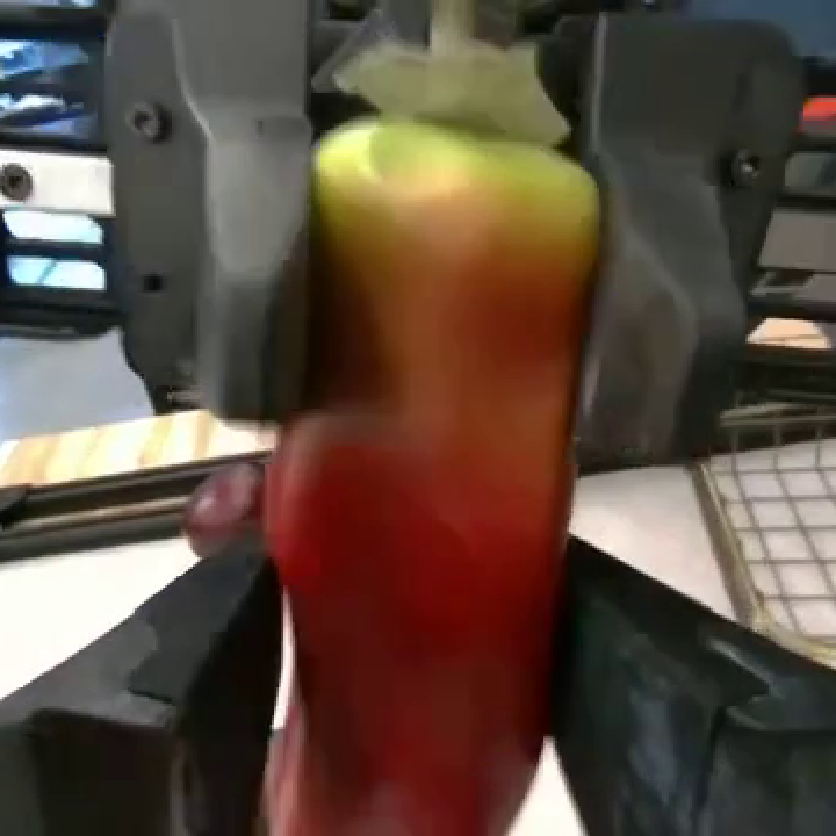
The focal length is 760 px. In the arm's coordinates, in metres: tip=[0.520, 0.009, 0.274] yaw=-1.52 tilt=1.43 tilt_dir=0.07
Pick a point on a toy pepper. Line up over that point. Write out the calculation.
Toy pepper: pixel (426, 465)
Going straight down, the gripper lands: below the image
Error right in the image ≈ 0.006 m
Error up in the image ≈ -0.020 m (measured parallel to the ground, though from here the point appears above the landing spot)
Image right, in the arm's axes = (cos(yaw), sin(yaw)) = (cos(-1.52), sin(-1.52)) = (0.051, -0.999)
Image up, in the arm's axes = (-sin(yaw), cos(yaw)) = (0.999, 0.051)
Move = error right * image right + error up * image up = 0.006 * (0.051, -0.999) + (-0.020) * (0.999, 0.051) = (-0.020, -0.007) m
Target = tip + move = (0.520, 0.009) + (-0.020, -0.007) = (0.500, 0.002) m
Length of the move = sqrt((-0.020)^2 + (-0.007)^2) = 0.021 m
Lined up already (within 0.02 m)? 0.021 >= 0.02, so no
